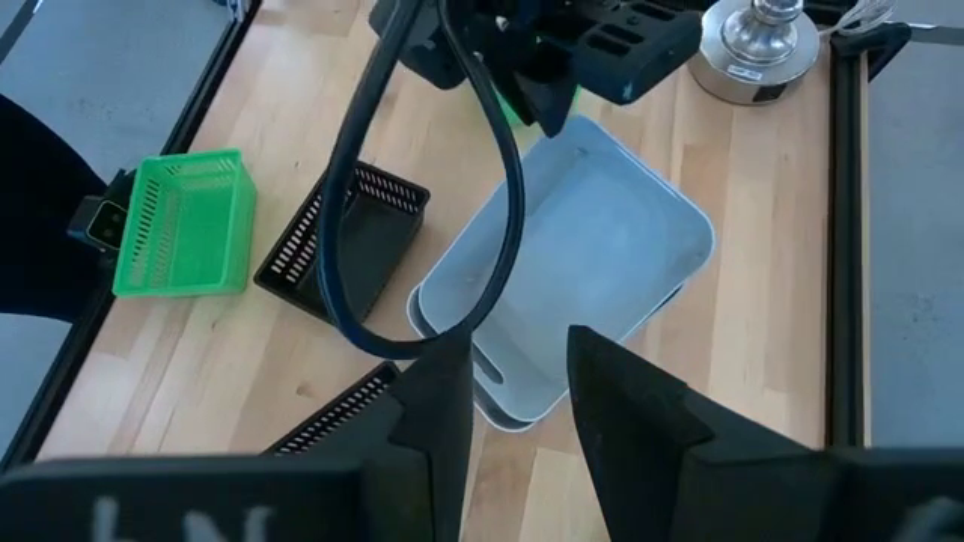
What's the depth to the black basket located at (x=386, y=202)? Estimated at 52.8 cm.
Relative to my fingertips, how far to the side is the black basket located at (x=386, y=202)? 11.3 cm to the left, approximately.
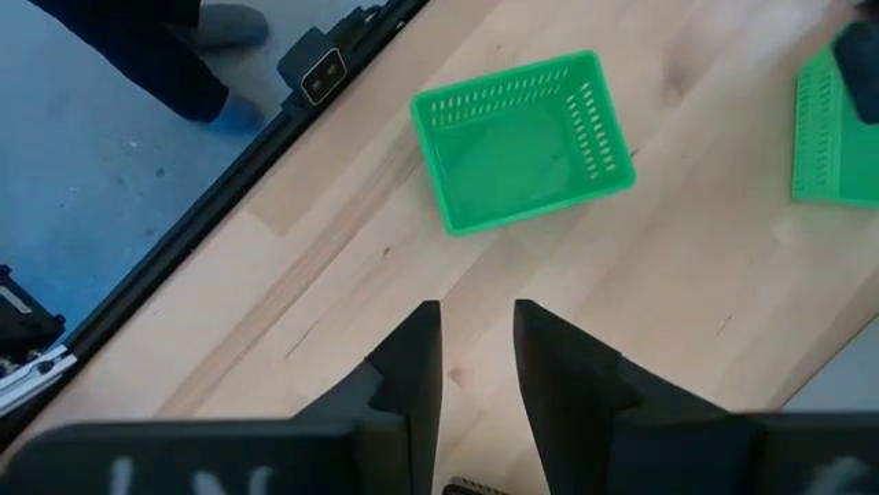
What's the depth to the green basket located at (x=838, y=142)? Estimated at 37.5 cm.
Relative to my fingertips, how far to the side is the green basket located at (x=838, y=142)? 32.9 cm to the right, approximately.
